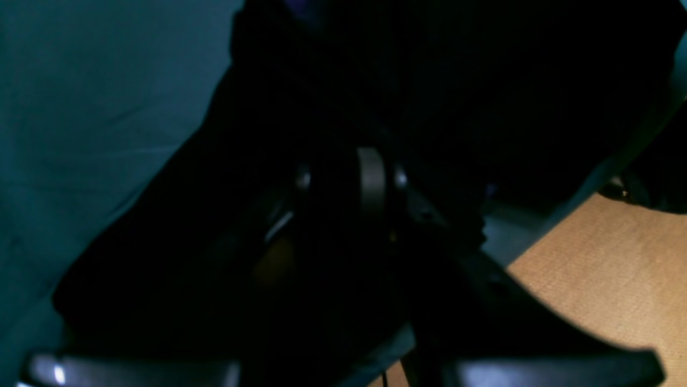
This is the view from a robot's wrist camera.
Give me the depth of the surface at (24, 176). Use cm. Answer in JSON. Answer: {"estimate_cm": 18.6}
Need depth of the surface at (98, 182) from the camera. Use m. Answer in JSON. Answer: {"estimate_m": 0.183}
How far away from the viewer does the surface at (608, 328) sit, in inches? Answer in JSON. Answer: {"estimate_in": 33.3}
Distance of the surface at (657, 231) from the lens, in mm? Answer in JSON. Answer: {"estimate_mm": 856}
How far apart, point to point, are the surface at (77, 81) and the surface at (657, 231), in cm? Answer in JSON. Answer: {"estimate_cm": 130.1}
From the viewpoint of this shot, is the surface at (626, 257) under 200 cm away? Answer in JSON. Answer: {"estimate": true}
